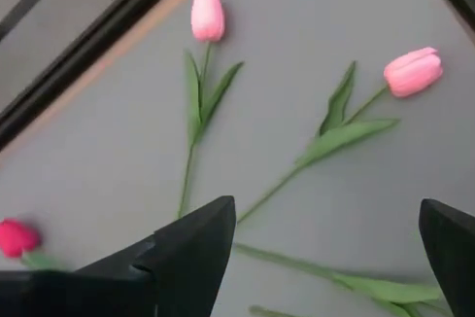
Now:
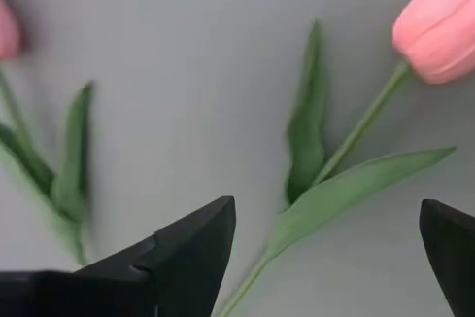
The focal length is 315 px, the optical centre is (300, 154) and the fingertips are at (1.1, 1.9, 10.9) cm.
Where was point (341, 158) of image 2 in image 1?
[350, 121]
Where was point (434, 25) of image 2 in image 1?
[398, 68]
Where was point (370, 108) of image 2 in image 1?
[368, 101]
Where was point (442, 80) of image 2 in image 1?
[398, 94]
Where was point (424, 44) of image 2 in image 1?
[393, 74]
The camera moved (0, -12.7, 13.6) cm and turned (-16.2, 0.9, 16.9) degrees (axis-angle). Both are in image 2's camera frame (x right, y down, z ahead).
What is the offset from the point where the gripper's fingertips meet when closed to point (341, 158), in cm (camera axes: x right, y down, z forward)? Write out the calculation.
In image 1: (350, 121)
Lens distortion: small
Without the rotation = (350, 121) rotated by (16.2, -0.9, -16.9) degrees = (322, 13)
Parallax in y = 13 − 158 = -145 px
Pixels from centre = 13 − 154 = -141 px
Depth = (focal length × move down − pixels from centre × move ahead) ÷ parallax = (315 × (-12.7) − (-141) × 13.6) ÷ (-145) = (-4000.5 − (-1917.6)) ÷ (-145) = -2082.9 ÷ (-145) = 14.4 cm
Right of the camera = (x − centre x) × depth ÷ focal length = (341 − 300) × 14.4 ÷ 315 = 1.9 cm
Down from the camera = (y − centre y) × depth ÷ focal length = (158 − 154) × 14.4 ÷ 315 = 0.2 cm
From the fingertips = (right, down, depth) − fingertips = (1.9, 0.2, 14.4) − (1.1, 1.9, 10.9) = (0.8, -1.7, 3.5) cm
Between the fingers? no
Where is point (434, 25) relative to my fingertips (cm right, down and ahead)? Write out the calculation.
In image 1: (398, 68)
Lens distortion: small
Without the rotation = (398, 68) rotated by (16.2, -0.9, -16.9) degrees = (359, -66)
Parallax in y = -66 − 25 = -91 px
Pixels from centre = -66 − 154 = -220 px
Depth = (focal length × move down − pixels from centre × move ahead) ÷ parallax = (315 × (-12.7) − (-220) × 13.6) ÷ (-91) = (-4000.5 − (-2992)) ÷ (-91) = -1008.5 ÷ (-91) = 11.1 cm
Right of the camera = (x − centre x) × depth ÷ focal length = (434 − 300) × 11.1 ÷ 315 = 4.7 cm
Down from the camera = (y − centre y) × depth ÷ focal length = (25 − 154) × 11.1 ÷ 315 = -4.5 cm
From the fingertips = (right, down, depth) − fingertips = (4.7, -4.5, 11.1) − (1.1, 1.9, 10.9) = (3.6, -6.4, 0.2) cm
Between the fingers? no
